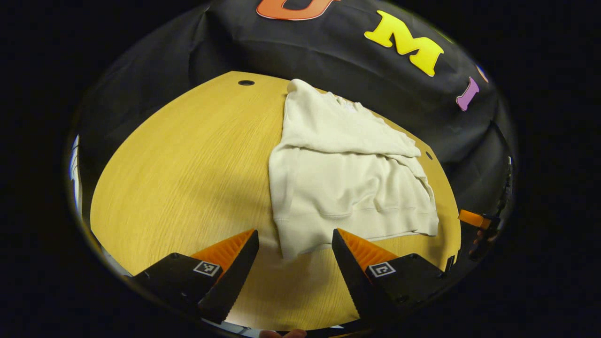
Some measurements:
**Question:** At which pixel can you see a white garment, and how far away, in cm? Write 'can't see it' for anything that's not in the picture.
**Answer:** 347,183, 21.7 cm

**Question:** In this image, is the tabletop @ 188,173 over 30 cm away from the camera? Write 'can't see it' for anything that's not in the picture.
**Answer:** No

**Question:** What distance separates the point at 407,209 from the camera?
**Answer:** 21.7 cm

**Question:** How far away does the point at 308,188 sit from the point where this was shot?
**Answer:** 19.4 cm

